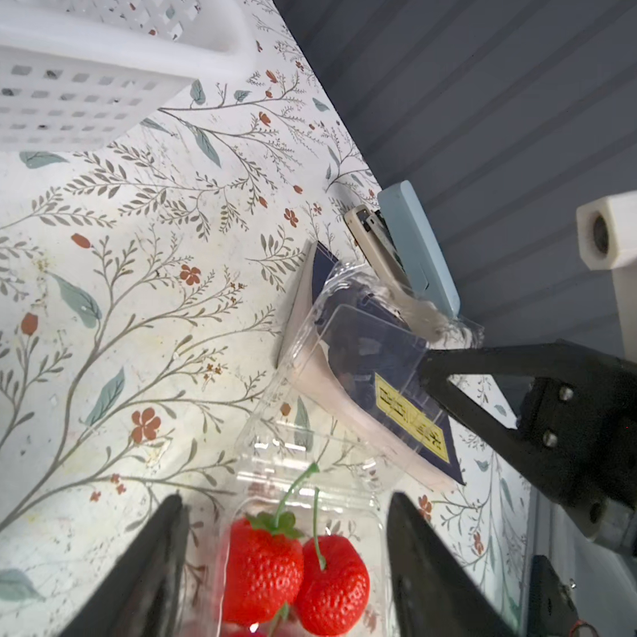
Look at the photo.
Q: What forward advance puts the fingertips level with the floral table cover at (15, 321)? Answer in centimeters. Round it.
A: Around 8 centimeters forward.
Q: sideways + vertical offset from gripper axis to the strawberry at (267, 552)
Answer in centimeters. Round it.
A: The in-plane displacement from the gripper axis to the strawberry at (267, 552) amounts to 1 centimeter left and 9 centimeters down.
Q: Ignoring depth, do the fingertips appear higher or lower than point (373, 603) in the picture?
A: The fingertips are higher in the picture.
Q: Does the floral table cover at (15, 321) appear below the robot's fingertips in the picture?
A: No.
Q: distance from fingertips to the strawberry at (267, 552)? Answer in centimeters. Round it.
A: I'd put it at 10 centimeters.
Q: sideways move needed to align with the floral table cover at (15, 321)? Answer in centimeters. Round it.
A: Roughly 12 centimeters left for the floral table cover at (15, 321).
